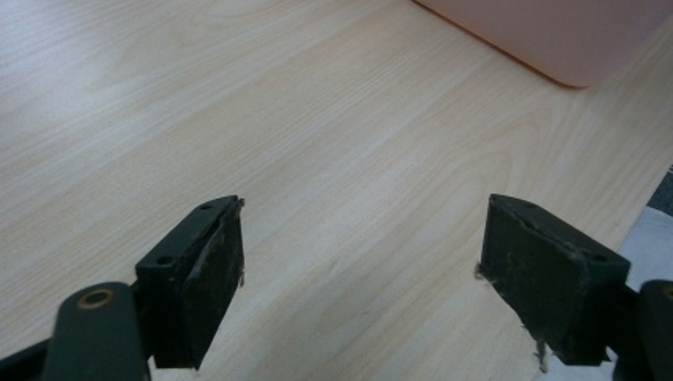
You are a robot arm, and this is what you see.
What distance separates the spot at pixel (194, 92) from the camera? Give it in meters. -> 0.189 meters.
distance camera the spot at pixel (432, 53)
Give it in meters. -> 0.215 meters.
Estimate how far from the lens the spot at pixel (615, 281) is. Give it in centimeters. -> 6.4 centimeters.
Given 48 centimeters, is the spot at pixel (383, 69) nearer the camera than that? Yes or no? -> Yes.
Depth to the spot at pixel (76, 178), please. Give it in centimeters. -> 15.8 centimeters.
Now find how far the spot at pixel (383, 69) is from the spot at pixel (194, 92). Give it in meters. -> 0.109 meters.
